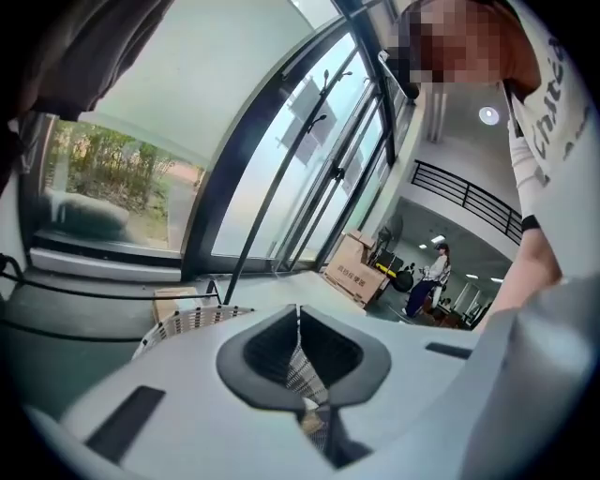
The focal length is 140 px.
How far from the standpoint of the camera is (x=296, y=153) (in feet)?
2.97

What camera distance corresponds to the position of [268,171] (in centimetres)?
83.3

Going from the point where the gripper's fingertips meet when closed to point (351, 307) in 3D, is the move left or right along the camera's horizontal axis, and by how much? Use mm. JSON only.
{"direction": "right", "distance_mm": 581}

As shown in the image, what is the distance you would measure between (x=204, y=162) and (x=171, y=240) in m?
0.47

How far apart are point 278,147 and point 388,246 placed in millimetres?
2580

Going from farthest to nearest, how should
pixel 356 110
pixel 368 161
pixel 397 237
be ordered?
pixel 397 237 → pixel 368 161 → pixel 356 110

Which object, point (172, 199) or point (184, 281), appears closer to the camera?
point (172, 199)

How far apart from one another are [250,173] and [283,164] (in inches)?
17.42

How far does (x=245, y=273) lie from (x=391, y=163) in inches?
126.79

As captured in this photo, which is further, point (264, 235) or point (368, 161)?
point (368, 161)

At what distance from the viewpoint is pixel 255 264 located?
3.694ft

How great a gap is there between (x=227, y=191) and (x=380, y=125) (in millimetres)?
2188

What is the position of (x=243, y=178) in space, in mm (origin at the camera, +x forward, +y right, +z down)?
(749, -318, -324)

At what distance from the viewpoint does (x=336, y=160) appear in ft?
3.78

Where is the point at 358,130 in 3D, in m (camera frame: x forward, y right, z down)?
(1.195, 0.617, -1.074)

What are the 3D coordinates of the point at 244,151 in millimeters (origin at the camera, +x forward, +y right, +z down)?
(626, -274, -422)

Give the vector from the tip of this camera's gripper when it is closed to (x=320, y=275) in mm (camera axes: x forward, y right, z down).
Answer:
(1813, 293, 511)

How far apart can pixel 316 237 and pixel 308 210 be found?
0.56 metres

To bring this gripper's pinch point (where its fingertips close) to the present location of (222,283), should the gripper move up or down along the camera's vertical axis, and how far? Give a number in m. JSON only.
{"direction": "down", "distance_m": 0.271}

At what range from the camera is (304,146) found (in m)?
0.92

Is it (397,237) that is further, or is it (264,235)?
(397,237)

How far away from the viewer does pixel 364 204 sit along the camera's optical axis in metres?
2.33

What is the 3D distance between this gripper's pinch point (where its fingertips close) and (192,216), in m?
0.76

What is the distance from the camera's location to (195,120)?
447 millimetres

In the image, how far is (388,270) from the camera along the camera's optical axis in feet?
6.54

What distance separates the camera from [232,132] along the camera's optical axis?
0.53 m

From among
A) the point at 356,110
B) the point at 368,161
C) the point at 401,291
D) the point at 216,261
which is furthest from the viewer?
the point at 401,291
